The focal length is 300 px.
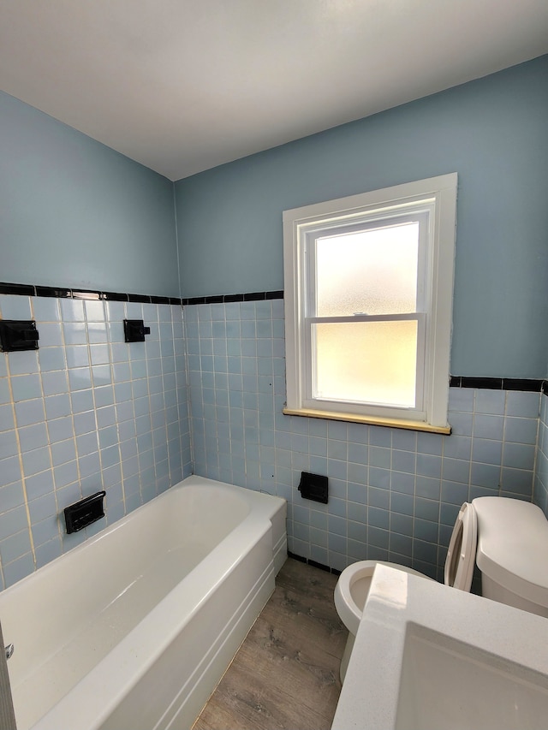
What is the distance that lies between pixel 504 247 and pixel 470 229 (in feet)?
0.50

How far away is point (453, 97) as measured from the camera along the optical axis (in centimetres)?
126

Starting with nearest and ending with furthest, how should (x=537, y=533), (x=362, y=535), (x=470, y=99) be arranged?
(x=537, y=533)
(x=470, y=99)
(x=362, y=535)

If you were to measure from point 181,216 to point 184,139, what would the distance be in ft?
1.65

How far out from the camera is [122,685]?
0.88 m

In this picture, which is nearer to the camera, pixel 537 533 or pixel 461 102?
pixel 537 533

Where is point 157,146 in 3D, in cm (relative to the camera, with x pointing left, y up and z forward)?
(63, 117, 162)

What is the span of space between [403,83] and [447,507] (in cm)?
187

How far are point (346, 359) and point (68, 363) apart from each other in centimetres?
141

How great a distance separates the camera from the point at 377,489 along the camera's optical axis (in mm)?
1600

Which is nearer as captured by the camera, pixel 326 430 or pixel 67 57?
pixel 67 57

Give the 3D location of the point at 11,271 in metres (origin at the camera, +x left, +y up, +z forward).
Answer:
(1.08, 0.38, 1.25)

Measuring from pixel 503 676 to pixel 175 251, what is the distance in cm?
229

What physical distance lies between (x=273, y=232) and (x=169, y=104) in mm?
715

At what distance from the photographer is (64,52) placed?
1049 millimetres

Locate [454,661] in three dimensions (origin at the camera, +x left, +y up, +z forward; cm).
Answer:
(-36, -60, 61)

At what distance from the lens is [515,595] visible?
2.83 ft

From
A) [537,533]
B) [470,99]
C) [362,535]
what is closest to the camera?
[537,533]

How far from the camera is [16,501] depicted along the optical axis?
4.18ft

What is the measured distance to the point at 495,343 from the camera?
1290mm

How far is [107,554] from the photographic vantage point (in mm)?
1577

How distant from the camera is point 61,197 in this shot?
55.4 inches

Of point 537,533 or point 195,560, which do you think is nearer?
point 537,533
